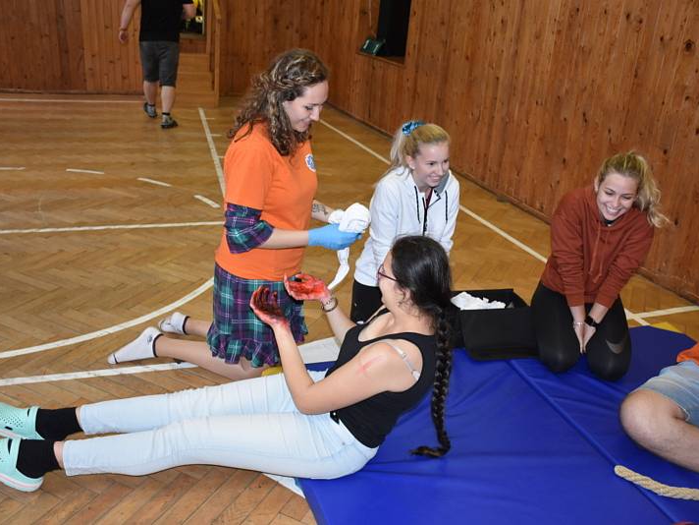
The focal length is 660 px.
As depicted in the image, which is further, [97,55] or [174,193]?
[97,55]

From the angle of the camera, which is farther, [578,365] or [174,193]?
[174,193]

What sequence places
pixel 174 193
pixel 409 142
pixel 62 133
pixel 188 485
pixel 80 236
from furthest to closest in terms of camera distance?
1. pixel 62 133
2. pixel 174 193
3. pixel 80 236
4. pixel 409 142
5. pixel 188 485

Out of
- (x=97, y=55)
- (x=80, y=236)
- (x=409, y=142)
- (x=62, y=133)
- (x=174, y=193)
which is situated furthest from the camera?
(x=97, y=55)

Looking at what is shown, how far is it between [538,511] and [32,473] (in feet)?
5.87

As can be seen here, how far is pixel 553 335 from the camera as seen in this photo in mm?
3222

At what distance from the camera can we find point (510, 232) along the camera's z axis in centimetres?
546

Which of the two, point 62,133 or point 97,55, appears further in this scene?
point 97,55

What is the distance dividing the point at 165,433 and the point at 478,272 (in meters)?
2.84

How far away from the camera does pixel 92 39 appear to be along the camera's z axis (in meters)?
9.25

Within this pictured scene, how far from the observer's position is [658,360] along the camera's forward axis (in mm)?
3447

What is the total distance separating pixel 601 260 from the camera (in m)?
3.25

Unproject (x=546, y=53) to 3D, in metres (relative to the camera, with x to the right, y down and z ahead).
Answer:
(1.70, -1.80, 5.69)

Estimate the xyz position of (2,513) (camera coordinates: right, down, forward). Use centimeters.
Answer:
(-120, 87, 225)

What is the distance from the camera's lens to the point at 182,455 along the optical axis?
2.23 meters

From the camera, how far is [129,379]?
3.08 metres

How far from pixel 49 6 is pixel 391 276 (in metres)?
8.77

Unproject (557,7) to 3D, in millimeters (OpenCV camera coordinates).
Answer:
(1744, -2141, 5535)

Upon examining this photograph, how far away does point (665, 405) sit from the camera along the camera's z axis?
2.62 m

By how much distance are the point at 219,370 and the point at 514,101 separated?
4276 mm

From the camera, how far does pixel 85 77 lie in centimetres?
939

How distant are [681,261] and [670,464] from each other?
235 cm

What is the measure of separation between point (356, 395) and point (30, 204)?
4.16m
